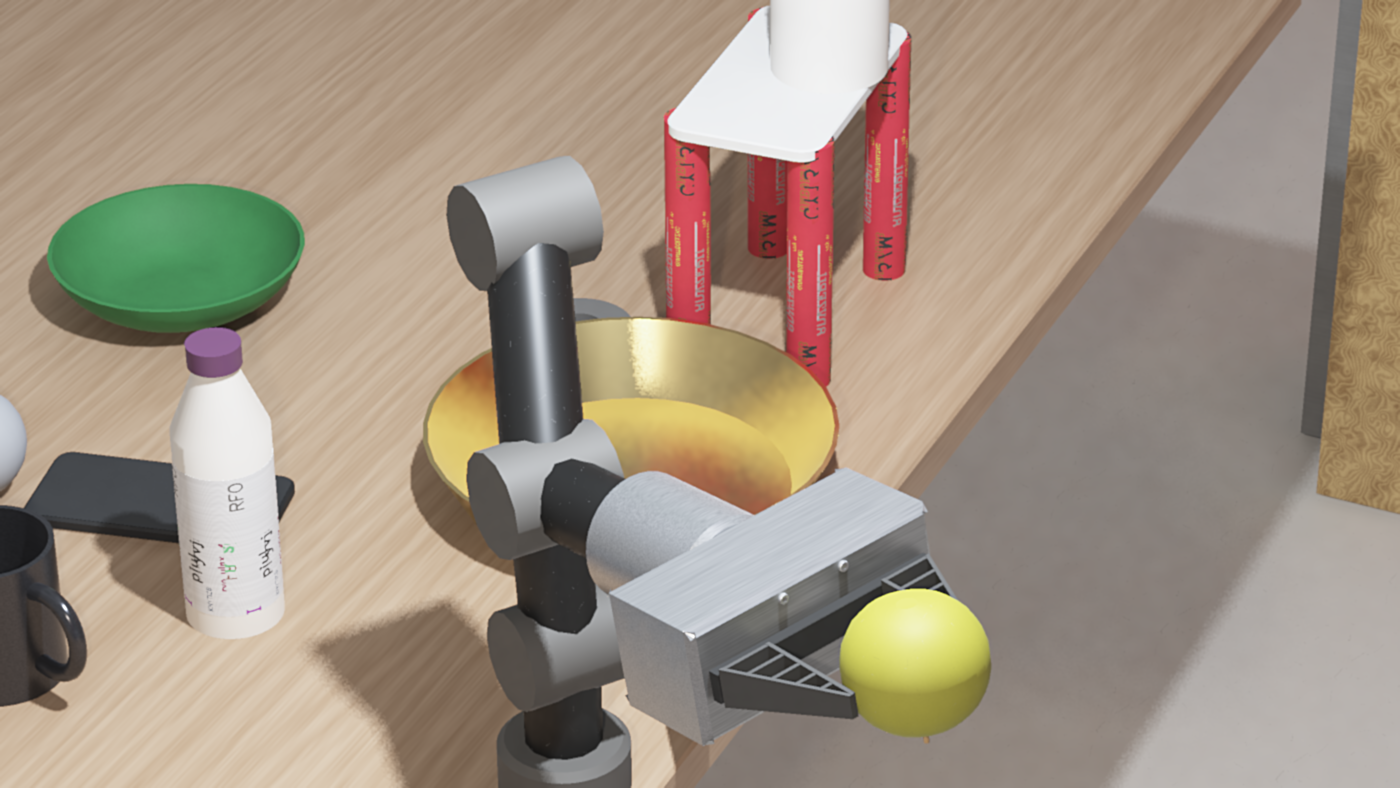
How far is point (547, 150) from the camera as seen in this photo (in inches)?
103.11

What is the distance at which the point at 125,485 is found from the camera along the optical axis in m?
2.26

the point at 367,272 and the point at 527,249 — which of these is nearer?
the point at 527,249

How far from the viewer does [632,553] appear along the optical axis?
5.709 feet

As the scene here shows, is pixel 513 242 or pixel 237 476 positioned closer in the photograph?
pixel 513 242

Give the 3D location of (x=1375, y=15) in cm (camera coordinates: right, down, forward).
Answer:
(59.3, -33.2, 342.7)

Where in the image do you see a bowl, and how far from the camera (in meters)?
(176,256), 2.492 meters

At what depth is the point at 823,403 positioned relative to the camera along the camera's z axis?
2.27 m

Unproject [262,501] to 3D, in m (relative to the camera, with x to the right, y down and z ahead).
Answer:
(-0.237, 0.058, 2.112)

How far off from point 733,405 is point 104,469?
1.223 feet

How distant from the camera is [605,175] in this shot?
8.495ft

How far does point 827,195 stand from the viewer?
229.3 cm

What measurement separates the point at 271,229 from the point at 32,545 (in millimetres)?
421

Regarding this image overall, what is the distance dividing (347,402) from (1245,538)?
148.6 centimetres

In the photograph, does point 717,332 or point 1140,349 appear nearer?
point 717,332

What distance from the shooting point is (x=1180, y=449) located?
377.4cm

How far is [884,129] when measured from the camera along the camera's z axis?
241.3cm

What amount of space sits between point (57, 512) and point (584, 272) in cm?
40.9
